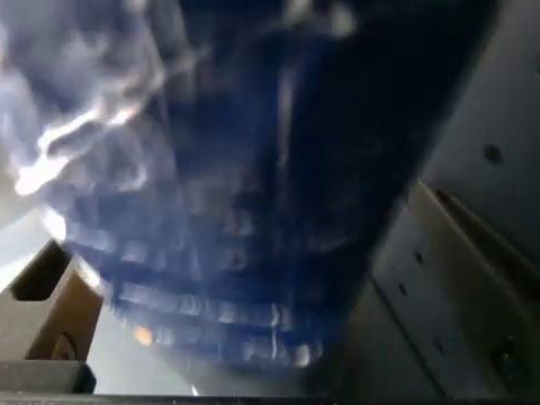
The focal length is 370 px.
So how far away from us is pixel 495,293 in this picture (inches)?

3.3 inches

Any idea how far pixel 142,369 is from pixel 14,197 (inches)?

6.1 inches

In terms of distance from the camera, does pixel 147,354 exceed pixel 527,312?

Yep

